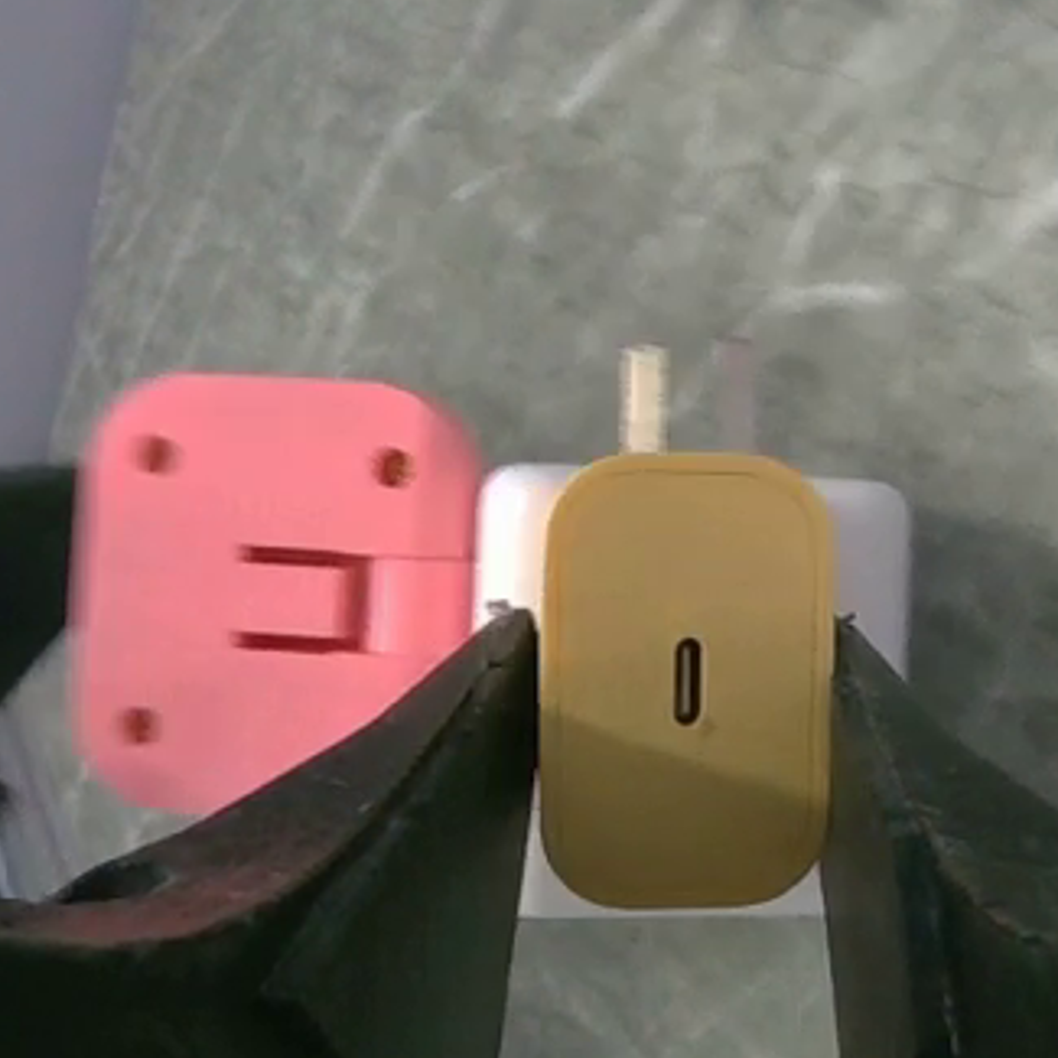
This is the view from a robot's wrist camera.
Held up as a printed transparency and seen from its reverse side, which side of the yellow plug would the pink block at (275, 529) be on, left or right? Right
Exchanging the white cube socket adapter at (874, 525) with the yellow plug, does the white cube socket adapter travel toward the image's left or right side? Left
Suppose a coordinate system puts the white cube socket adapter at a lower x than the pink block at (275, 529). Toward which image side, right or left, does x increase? Left
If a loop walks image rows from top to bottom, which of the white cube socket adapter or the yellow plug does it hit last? The yellow plug
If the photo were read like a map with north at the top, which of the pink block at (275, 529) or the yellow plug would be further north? The pink block
